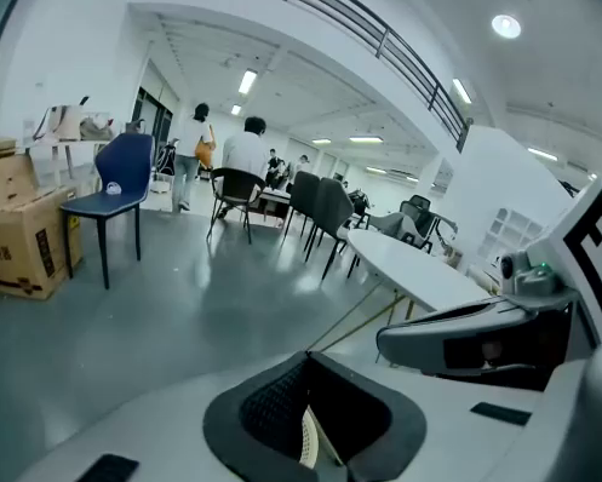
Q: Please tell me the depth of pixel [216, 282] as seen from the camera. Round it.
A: It's roughly 4 ft from the lens.
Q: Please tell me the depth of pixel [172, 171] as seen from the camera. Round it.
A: It's roughly 8 ft from the lens.
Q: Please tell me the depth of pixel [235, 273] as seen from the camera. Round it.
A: It's roughly 4 ft from the lens.
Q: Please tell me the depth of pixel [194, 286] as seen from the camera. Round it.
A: It's roughly 3 ft from the lens.
